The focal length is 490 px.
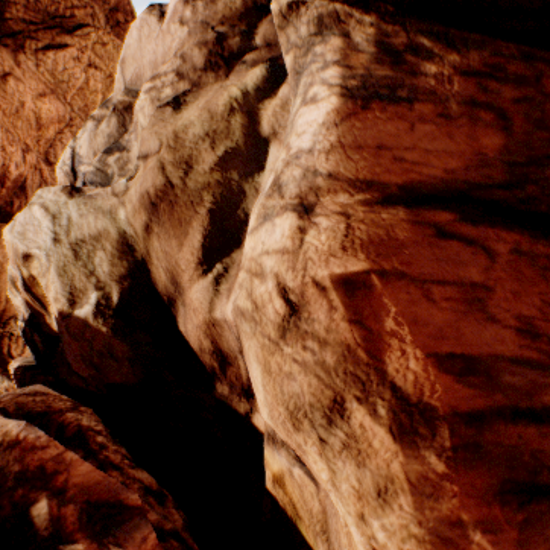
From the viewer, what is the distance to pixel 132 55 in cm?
1220

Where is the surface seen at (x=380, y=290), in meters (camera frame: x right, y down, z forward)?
(0.88, 0.15, 4.03)

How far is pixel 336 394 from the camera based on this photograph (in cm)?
423

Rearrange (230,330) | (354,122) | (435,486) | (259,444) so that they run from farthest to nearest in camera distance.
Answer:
(259,444) → (230,330) → (354,122) → (435,486)

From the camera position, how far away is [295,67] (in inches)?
261

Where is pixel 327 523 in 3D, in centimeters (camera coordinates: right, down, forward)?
(61, 290, 537)

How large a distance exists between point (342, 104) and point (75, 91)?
88.2 ft

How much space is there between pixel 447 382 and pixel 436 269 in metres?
1.05

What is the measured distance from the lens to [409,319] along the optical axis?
157 inches

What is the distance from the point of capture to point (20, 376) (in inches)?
467

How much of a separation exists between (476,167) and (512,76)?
1295 mm

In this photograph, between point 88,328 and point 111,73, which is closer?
point 88,328

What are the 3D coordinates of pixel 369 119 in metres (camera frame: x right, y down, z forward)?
(1.05, -1.67, 5.52)

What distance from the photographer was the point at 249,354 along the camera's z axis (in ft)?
16.7

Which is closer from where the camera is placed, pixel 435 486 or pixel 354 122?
pixel 435 486

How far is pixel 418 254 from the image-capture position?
14.5 feet

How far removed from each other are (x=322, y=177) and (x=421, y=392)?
2354 mm

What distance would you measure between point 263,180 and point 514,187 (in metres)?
3.34

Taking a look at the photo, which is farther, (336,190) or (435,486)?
(336,190)

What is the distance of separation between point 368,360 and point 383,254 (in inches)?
37.1

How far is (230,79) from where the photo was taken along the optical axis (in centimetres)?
877

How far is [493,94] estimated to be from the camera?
5.90 meters

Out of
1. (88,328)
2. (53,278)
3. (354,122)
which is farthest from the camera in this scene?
(53,278)
